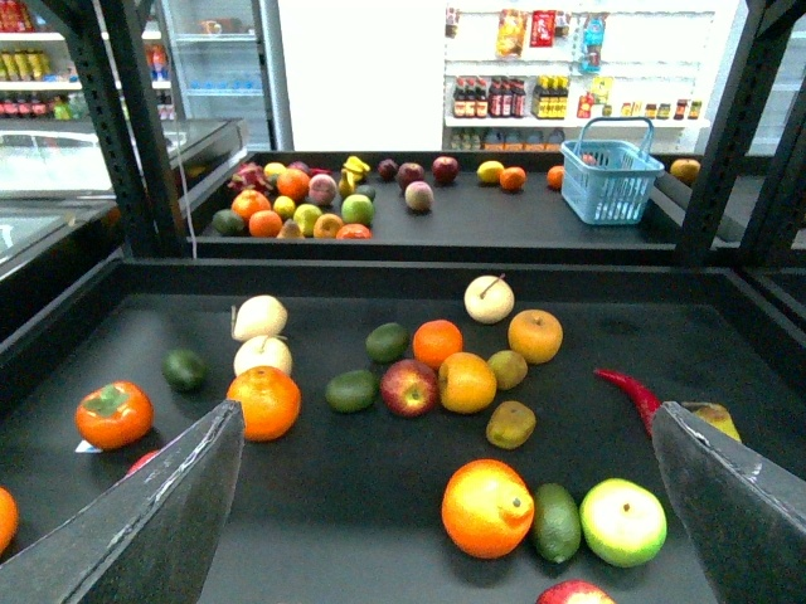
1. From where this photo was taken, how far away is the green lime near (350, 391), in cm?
71 cm
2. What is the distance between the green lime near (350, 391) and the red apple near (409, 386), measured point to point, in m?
0.08 m
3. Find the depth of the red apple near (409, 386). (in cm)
70 cm
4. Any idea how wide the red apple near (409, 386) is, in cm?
8 cm
